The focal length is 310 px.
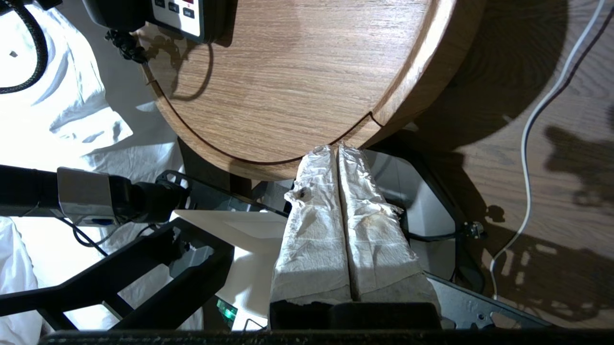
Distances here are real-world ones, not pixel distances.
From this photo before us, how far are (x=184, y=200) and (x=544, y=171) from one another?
0.79 m

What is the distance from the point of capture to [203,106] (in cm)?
34.2

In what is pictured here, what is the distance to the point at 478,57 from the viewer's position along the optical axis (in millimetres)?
676

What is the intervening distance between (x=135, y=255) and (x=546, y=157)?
2.567 feet

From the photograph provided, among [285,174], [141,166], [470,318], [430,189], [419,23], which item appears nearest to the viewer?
[419,23]

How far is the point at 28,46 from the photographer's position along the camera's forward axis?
0.54 meters

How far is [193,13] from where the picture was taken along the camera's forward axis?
0.28 meters

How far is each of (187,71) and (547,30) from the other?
26.75 inches

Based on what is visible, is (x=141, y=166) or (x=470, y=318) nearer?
(x=470, y=318)

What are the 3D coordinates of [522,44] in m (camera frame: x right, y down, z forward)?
(0.443, -0.270, 0.625)

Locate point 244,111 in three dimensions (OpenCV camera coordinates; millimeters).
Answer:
(-63, -63, 306)

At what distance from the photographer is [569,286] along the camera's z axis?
0.71m

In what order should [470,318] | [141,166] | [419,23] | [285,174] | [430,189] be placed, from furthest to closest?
[141,166], [430,189], [470,318], [285,174], [419,23]

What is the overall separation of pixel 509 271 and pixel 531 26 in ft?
1.87

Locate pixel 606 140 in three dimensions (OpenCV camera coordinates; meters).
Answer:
(0.586, -0.069, 0.595)

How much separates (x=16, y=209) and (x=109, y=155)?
0.34 meters

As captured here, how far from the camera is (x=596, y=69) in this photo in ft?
1.88

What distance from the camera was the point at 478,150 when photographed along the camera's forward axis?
0.73 metres

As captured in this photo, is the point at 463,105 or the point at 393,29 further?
the point at 463,105

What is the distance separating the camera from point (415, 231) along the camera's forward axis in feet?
2.04

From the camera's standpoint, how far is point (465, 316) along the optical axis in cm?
38.2

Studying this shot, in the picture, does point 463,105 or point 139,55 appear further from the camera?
point 463,105

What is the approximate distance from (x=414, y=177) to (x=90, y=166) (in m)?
0.71
